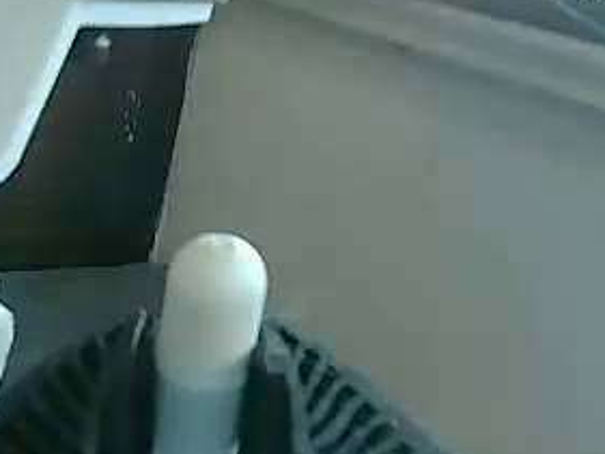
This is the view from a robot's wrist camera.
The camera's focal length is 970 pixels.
For the surface at (x=255, y=427) versus the surface at (x=414, y=106), the deeper object is the surface at (x=414, y=106).
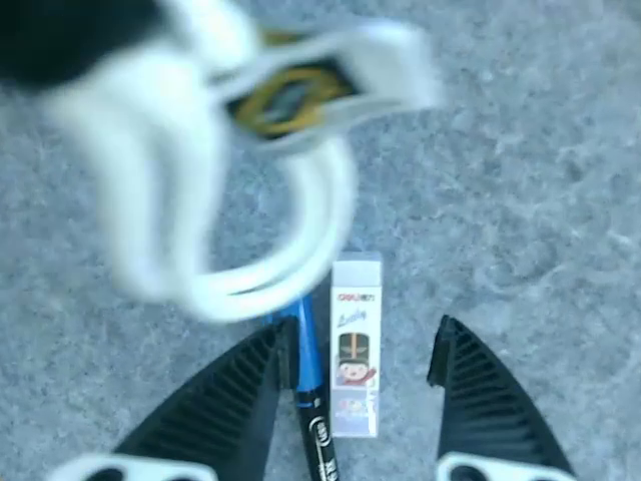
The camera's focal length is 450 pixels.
For the surface at (x=6, y=364) versus the small white boxed eraser located at (x=356, y=361), the deeper object is the surface at (x=6, y=364).
